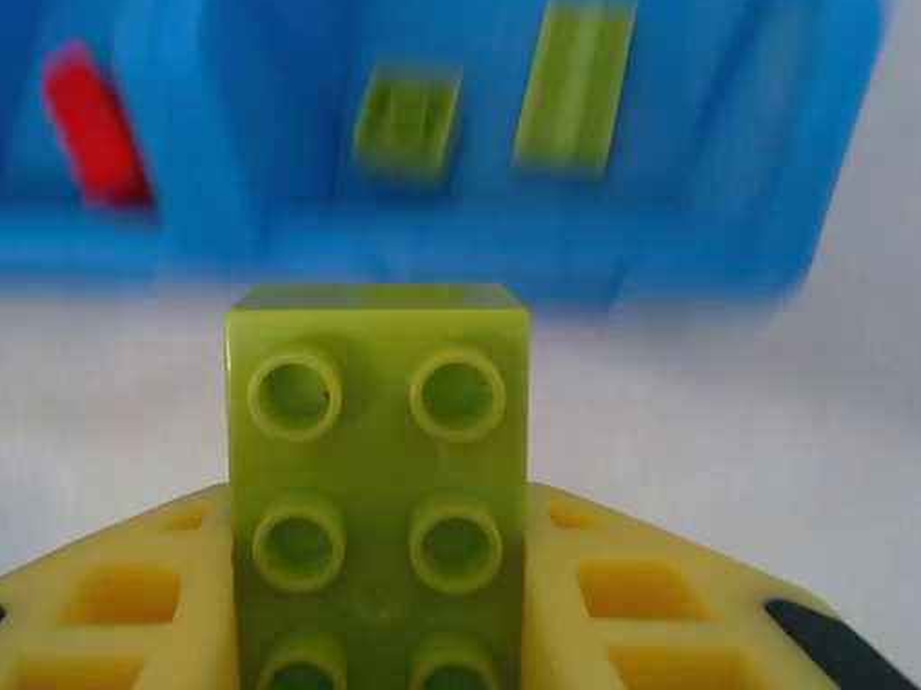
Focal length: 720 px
<question>How much jaw opening does the small green brick seen at (406,128) require? In centimetres, please. Return JSON.</question>
<answer>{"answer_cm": 3.4}</answer>
<question>Say the depth of the lime green lego seen at (378,398). In centimetres, please. Return JSON.</question>
<answer>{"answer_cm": 7.4}</answer>
<question>What's the distance to the small green brick seen at (406,128) from the camera position? In centimetres, please. Return JSON.</question>
<answer>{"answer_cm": 24.8}</answer>
